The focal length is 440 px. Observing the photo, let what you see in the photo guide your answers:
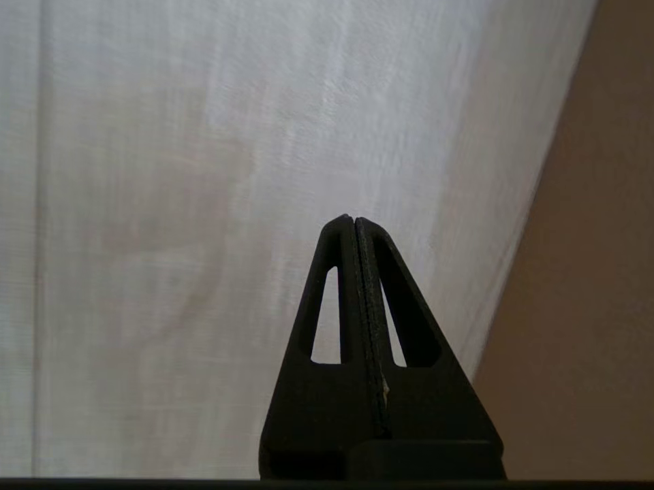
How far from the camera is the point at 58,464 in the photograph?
0.189m

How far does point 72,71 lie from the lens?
14.0cm

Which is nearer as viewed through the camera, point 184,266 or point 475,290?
point 184,266

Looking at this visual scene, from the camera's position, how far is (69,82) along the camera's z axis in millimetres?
141

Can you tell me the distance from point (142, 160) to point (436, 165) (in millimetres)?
124

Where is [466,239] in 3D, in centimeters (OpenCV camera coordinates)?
(7.2, -0.3, 22.9)

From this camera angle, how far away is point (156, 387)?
193 millimetres

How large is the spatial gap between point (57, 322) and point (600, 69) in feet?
0.871

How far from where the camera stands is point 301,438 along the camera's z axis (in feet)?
0.220

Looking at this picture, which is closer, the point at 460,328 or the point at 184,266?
the point at 184,266

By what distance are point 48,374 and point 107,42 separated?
0.422 ft

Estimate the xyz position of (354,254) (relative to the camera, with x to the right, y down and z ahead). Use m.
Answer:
(0.006, 0.002, 0.106)

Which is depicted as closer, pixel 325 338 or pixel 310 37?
pixel 310 37

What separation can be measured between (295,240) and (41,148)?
99 millimetres

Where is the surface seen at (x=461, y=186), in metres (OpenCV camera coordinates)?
(0.064, -0.028, 0.214)

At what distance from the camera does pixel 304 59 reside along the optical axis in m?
0.165

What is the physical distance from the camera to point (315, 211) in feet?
0.625

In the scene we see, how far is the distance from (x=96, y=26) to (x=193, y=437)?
178mm

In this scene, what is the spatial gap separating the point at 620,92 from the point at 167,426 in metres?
0.266

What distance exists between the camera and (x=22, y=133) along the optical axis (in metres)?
0.141

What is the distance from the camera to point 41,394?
175 mm
